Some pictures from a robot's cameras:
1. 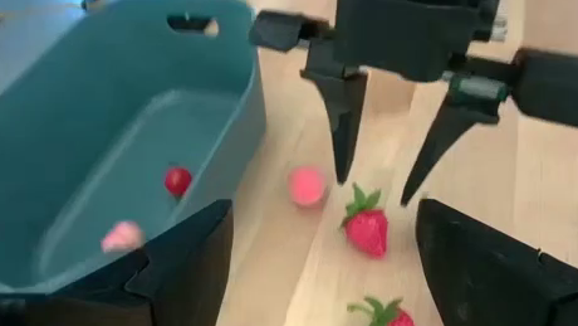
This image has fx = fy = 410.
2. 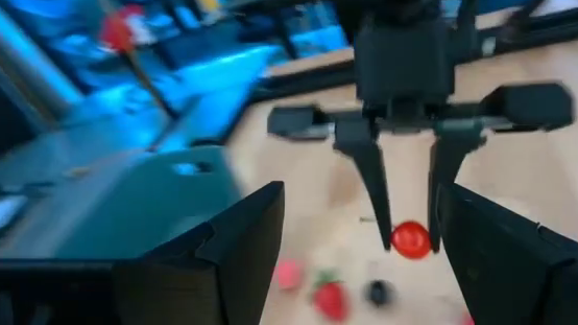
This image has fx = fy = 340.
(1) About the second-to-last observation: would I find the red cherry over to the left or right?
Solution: left
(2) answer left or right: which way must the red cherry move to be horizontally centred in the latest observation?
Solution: left
